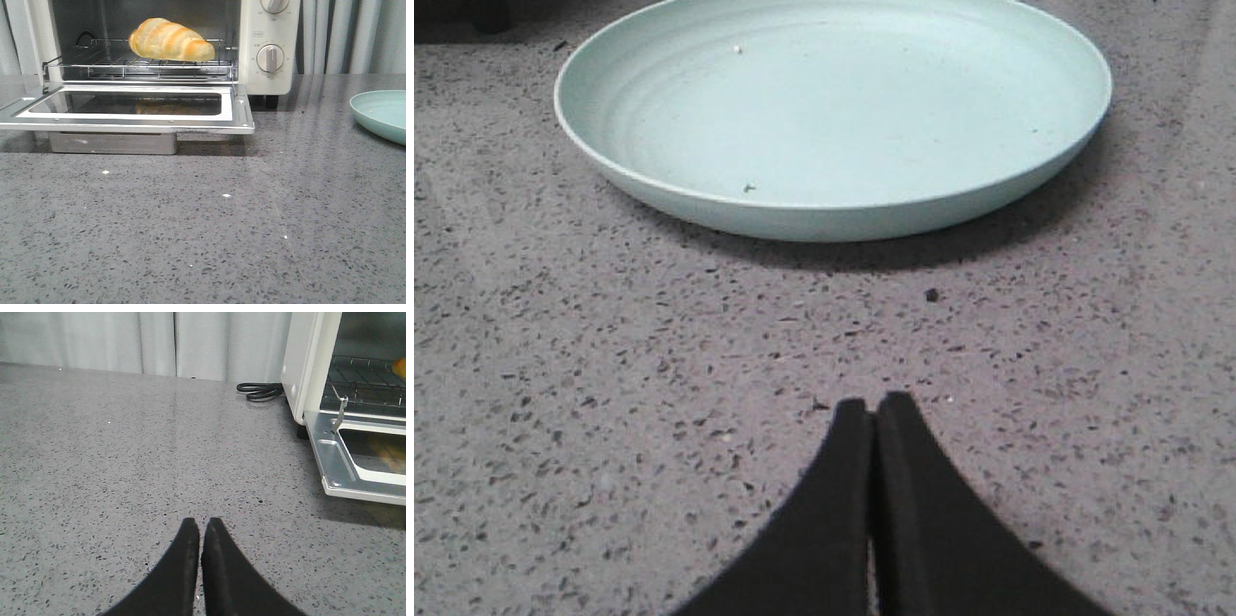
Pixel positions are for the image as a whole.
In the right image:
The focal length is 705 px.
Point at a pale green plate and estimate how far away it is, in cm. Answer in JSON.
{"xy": [833, 97], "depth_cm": 29.6}
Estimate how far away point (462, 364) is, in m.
0.18
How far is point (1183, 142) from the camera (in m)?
0.27
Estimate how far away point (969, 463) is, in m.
0.16
